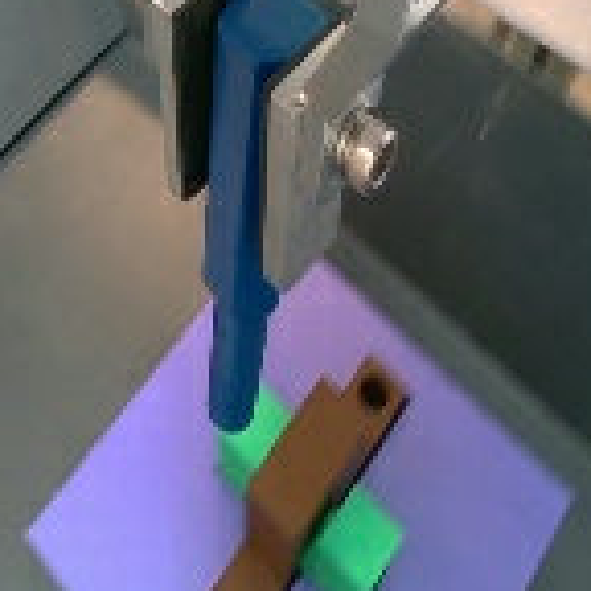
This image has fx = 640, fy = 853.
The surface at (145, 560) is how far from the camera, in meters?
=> Roughly 0.357 meters.
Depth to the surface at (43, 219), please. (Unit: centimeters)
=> Roughly 50.6 centimeters.
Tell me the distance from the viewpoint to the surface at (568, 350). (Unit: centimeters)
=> Roughly 44.8 centimeters.
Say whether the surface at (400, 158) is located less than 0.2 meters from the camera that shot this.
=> No.
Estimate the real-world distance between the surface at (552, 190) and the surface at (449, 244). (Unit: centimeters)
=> Roughly 7.8 centimeters.
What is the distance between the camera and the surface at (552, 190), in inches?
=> Roughly 16.3 inches.
